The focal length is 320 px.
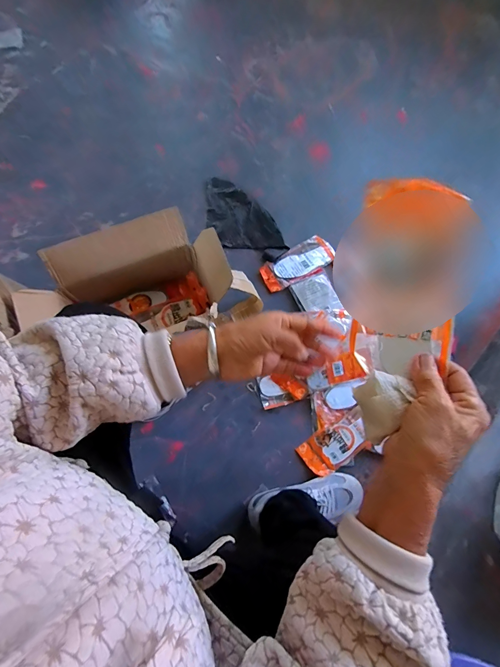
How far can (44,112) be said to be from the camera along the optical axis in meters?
1.01

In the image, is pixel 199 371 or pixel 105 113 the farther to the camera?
pixel 105 113

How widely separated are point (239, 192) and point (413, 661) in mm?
976

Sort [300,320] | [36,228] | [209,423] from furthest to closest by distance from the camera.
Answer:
[36,228] > [209,423] > [300,320]

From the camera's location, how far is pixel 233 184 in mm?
950

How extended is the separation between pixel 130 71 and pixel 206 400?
1.18 m

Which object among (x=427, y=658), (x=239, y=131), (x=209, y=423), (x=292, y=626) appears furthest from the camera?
(x=239, y=131)

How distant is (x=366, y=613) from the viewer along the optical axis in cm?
22.1

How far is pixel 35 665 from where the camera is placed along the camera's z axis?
0.15 metres

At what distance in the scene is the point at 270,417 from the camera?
2.514 ft

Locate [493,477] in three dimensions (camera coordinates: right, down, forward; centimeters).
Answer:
(44.8, 26.5, 58.5)

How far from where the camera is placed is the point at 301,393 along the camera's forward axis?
30.08 inches

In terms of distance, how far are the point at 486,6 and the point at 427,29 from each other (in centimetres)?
29.2

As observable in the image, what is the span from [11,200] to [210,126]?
64.0 cm

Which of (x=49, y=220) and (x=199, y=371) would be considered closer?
(x=199, y=371)

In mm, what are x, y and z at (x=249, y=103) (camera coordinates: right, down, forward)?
(-1, -779, 1078)

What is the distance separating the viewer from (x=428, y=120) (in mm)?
1049

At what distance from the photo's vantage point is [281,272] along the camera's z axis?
33.99 inches

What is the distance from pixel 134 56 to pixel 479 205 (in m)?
1.27

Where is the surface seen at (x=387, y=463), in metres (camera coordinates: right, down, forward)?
(0.120, 0.113, 0.279)

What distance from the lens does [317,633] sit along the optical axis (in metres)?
0.24

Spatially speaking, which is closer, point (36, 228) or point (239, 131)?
point (36, 228)

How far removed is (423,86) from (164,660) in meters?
1.53
